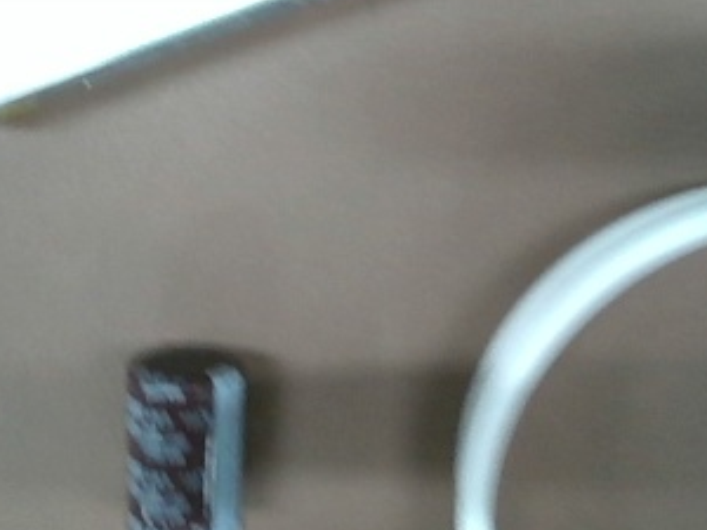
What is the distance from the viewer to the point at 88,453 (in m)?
0.259

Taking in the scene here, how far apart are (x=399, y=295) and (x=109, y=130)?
0.086 meters

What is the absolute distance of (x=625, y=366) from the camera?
0.238m

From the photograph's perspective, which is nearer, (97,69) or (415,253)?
(97,69)

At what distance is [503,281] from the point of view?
23.6cm

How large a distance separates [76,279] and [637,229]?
0.146 m

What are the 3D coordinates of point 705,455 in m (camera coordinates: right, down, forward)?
(0.094, 0.051, 0.242)

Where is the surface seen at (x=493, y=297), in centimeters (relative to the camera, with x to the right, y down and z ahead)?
(3.6, 0.8, 23.7)

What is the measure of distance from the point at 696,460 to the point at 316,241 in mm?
117

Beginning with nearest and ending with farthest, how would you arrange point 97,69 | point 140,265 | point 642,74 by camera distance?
point 97,69
point 642,74
point 140,265

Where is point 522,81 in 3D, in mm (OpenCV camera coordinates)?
(41, -45, 223)

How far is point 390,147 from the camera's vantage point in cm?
23.0

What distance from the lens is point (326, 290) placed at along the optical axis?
241 mm

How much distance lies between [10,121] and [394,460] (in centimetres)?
13.6

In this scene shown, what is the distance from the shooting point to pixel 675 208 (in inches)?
8.72

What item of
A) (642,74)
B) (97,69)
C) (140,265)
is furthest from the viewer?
(140,265)

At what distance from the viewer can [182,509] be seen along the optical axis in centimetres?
22.8

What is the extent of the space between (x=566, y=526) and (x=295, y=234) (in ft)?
0.358

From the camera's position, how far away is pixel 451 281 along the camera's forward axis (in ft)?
0.777

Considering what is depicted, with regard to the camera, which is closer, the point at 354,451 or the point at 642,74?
the point at 642,74

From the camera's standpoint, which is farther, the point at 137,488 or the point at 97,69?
the point at 137,488

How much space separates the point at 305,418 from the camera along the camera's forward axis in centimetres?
25.0

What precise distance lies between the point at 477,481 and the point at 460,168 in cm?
7.8
